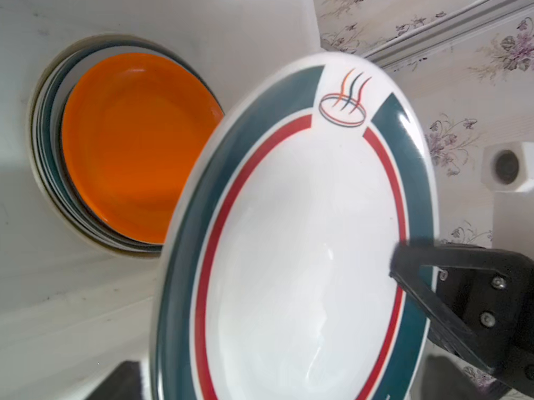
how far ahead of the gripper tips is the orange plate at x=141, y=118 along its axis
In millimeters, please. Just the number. 224
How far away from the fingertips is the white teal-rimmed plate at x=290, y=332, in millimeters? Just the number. 76
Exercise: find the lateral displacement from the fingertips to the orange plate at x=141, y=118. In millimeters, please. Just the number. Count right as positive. -121
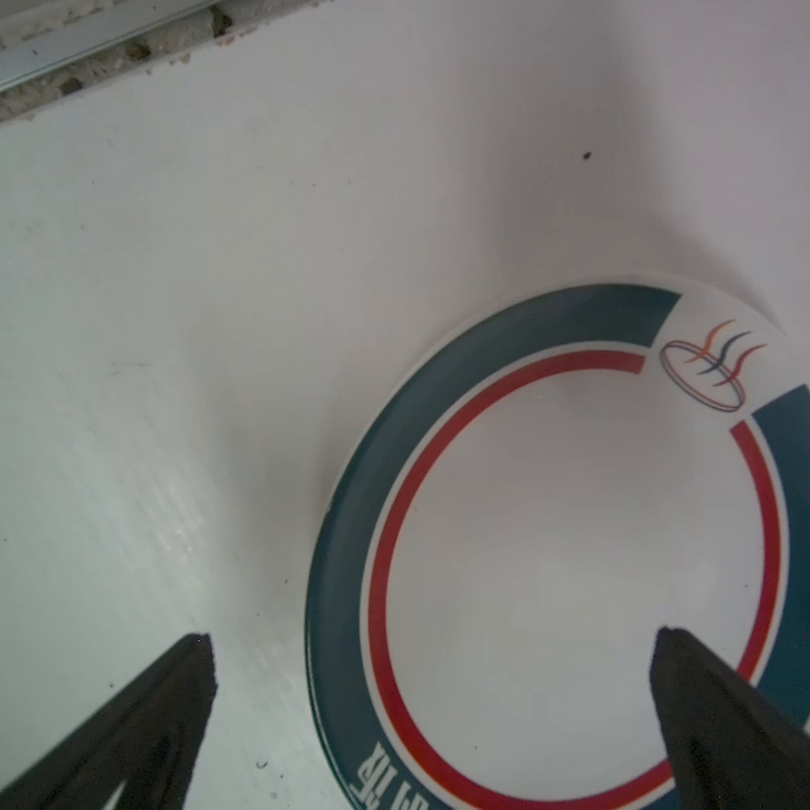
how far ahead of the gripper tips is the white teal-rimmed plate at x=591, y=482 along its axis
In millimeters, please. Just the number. 52
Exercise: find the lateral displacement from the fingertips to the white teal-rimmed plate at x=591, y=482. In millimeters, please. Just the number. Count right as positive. 47
